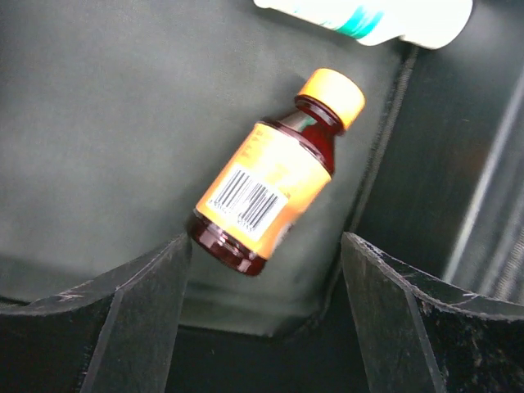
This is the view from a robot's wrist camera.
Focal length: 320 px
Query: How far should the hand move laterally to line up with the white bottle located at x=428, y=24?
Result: 7.7 centimetres right.
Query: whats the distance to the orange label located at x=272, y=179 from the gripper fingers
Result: 2.9 centimetres.
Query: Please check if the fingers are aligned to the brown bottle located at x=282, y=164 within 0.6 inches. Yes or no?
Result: No.
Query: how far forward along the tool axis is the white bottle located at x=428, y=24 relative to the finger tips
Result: 7.8 centimetres.
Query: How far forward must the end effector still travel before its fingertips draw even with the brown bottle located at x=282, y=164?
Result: 1.9 centimetres.
